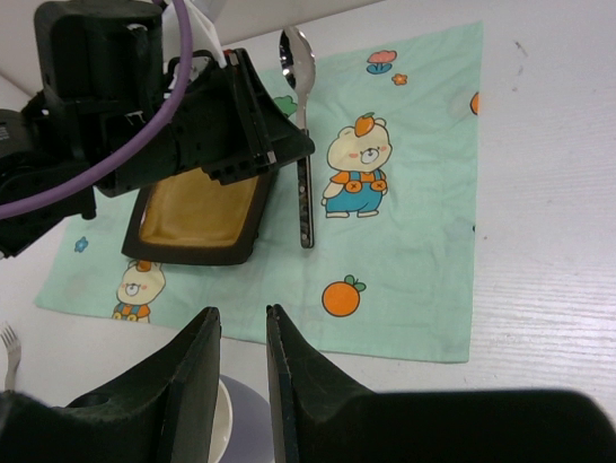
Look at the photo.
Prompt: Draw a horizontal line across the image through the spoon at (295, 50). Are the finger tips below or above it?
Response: Below.

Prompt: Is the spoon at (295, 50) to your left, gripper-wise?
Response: No.

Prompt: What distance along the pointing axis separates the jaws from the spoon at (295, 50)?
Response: 33.7 cm.

